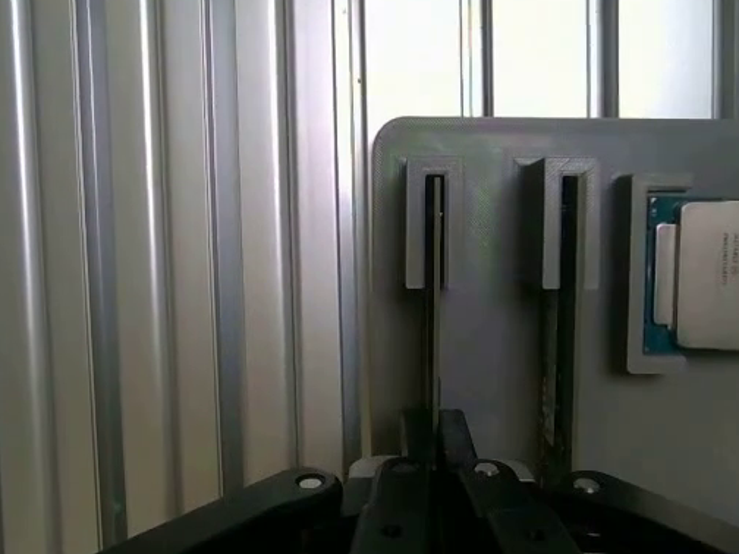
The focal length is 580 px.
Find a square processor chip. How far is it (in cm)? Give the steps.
Location: (738, 267)
Edges: (737, 348), (738, 200)
Size in the image = √((738 - 737)² + (348 - 200)²) = 148 px
True size ≈ 4.2 cm
Depth = focal length · true size / size in the image = 580 · 4.2 / 148 = 16.5 cm
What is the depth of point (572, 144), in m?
0.174
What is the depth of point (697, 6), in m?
0.179
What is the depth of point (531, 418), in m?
0.177
